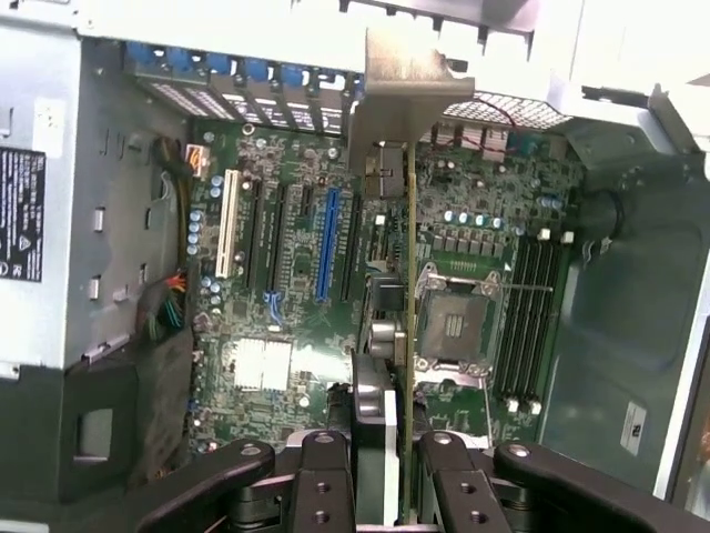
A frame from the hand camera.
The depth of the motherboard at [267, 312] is 366 millimetres.
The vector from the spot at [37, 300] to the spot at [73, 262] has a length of 25 millimetres.
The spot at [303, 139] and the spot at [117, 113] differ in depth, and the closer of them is the spot at [117, 113].
